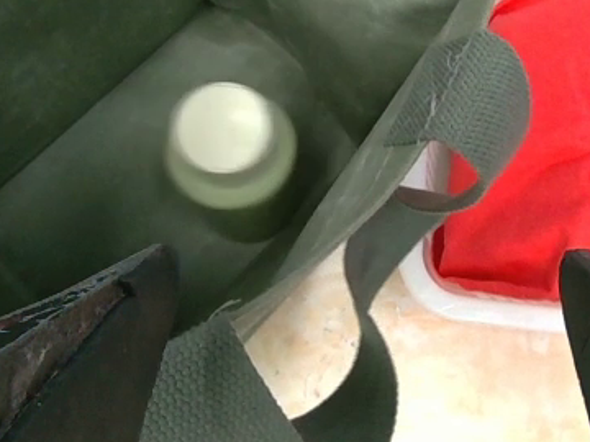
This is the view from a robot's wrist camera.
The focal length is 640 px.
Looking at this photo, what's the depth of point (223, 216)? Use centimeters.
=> around 37.4 centimeters
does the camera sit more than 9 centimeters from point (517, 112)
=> yep
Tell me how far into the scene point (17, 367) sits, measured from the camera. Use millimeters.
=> around 92 millimeters
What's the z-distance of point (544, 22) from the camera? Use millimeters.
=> around 399 millimeters
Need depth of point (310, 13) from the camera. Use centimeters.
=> around 30.0 centimeters
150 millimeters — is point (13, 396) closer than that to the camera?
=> yep
